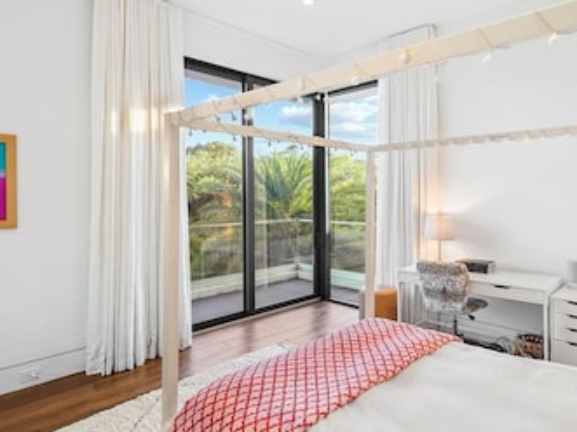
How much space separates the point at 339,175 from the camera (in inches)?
199

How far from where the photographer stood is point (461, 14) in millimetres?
3564

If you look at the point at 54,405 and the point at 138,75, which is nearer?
the point at 54,405

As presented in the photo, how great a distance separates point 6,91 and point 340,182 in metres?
3.38

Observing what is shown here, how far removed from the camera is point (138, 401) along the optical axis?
280 centimetres

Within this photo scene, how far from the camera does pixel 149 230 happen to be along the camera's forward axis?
3.48 m

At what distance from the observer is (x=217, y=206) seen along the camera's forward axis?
425 centimetres

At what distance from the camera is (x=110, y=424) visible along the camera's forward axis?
2.54 meters

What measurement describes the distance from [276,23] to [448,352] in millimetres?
3335

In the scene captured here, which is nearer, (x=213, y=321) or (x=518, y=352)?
(x=518, y=352)

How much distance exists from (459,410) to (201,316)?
3.20 metres

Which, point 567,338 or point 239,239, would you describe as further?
point 239,239

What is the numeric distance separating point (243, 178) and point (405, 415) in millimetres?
3255

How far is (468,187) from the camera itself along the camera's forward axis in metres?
3.77

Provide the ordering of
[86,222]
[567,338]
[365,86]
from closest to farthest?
[567,338] → [86,222] → [365,86]

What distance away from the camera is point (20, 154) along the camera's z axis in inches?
118

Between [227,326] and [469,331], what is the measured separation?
2.38 metres

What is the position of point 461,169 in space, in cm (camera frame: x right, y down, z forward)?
(169, -45, 381)

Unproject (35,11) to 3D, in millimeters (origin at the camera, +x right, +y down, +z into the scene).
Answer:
(-1777, -1465, 3016)

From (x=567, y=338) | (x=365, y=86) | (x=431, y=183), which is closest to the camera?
(x=567, y=338)

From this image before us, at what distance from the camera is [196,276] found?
4145 millimetres

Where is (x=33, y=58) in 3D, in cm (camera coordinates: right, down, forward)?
(-179, -113, 303)

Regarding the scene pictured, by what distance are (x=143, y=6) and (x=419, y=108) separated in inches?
103
